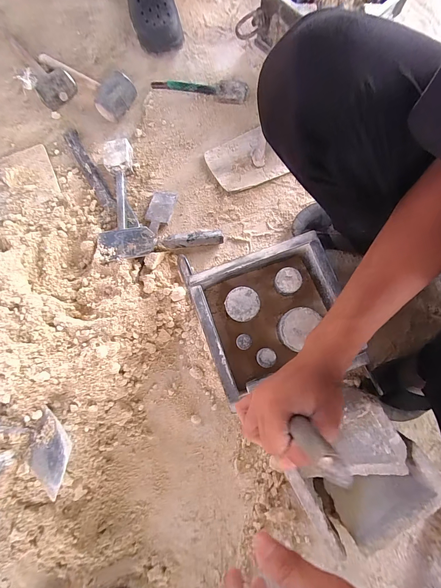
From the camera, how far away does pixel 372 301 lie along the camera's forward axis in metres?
0.280

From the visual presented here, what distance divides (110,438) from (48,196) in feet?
1.833

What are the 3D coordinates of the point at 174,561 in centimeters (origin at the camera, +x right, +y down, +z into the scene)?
(-8.4, 49.0, 49.8)

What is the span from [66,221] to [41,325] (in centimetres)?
24.9

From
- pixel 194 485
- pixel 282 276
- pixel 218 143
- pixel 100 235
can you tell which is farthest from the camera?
pixel 218 143

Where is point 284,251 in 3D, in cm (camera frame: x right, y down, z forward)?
(11.4, -7.5, 48.2)

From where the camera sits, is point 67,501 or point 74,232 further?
point 74,232

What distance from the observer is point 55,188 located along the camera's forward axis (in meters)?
0.644

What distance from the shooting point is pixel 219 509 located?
20.38 inches

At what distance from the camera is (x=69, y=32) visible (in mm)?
692

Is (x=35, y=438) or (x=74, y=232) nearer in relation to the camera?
(x=35, y=438)

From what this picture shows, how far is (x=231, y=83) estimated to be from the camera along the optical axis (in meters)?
0.664

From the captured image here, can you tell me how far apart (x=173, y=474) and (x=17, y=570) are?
32.6 centimetres

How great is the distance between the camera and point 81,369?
508 millimetres

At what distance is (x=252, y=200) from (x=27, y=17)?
0.801 metres

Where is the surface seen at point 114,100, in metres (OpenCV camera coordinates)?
(-0.246, -0.448, 0.630)

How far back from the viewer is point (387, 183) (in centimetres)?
30.0

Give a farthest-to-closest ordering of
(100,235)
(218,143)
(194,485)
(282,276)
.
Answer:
(218,143)
(100,235)
(194,485)
(282,276)

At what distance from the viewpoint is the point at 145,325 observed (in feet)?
1.821

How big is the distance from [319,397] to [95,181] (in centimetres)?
65.5

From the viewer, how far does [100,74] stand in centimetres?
71.2

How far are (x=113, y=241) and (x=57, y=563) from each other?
611mm

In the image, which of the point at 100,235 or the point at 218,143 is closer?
the point at 100,235
